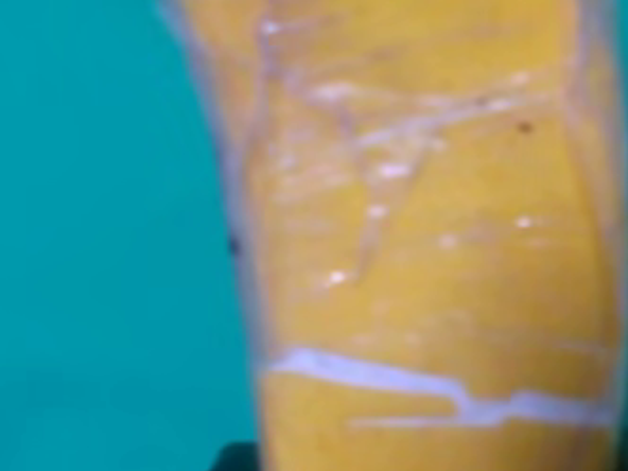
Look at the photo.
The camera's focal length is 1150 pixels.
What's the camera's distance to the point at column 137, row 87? about 25.5 centimeters
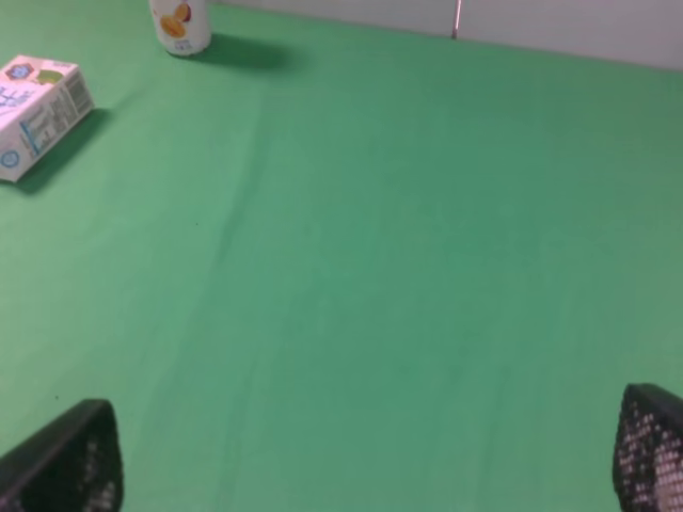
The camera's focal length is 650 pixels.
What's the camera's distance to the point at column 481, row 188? about 53.6 centimeters
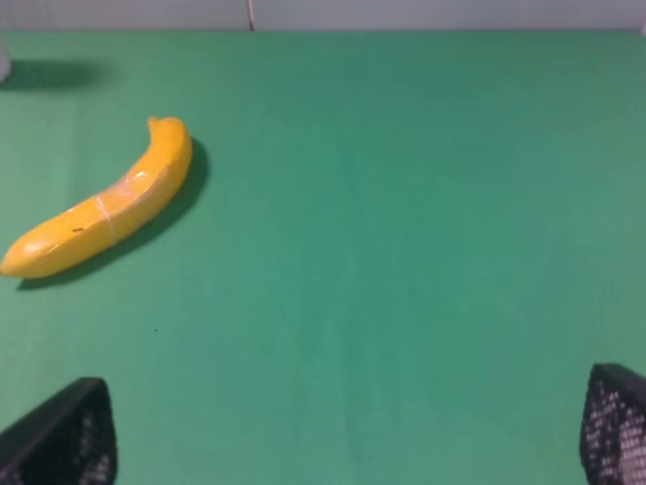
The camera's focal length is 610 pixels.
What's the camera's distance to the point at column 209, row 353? about 41.5 centimeters
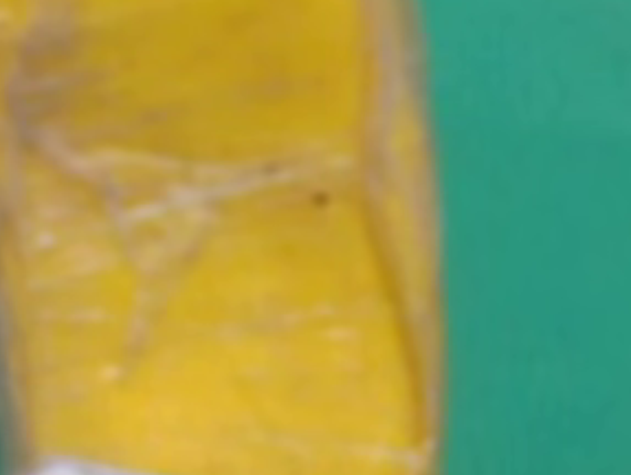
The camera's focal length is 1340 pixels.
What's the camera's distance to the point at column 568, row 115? about 29.7 centimeters
